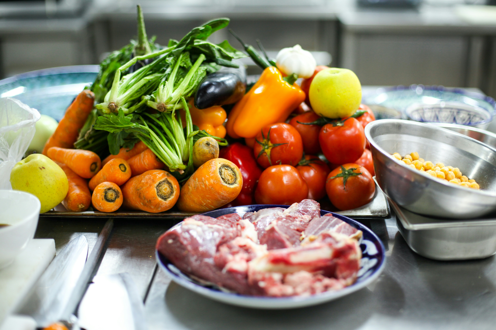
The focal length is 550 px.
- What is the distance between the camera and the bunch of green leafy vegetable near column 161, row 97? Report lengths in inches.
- The camera is separated from the bunch of green leafy vegetable near column 161, row 97 by 32.6 in.
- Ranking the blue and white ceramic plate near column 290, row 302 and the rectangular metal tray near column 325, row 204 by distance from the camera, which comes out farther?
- Out of the blue and white ceramic plate near column 290, row 302 and the rectangular metal tray near column 325, row 204, the one further from the camera is the rectangular metal tray.
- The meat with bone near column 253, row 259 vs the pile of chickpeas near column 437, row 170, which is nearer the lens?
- In the depth comparison of the meat with bone near column 253, row 259 and the pile of chickpeas near column 437, row 170, the closer one is the meat with bone.
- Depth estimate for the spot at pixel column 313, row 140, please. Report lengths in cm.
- The spot at pixel column 313, row 140 is at a depth of 89.5 cm.
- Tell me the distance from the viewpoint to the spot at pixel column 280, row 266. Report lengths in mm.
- The spot at pixel column 280, row 266 lies at roughly 608 mm from the camera.
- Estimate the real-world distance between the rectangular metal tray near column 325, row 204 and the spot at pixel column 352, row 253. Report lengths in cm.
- In the real scene, the rectangular metal tray near column 325, row 204 and the spot at pixel column 352, row 253 are separated by 23.7 cm, point to point.
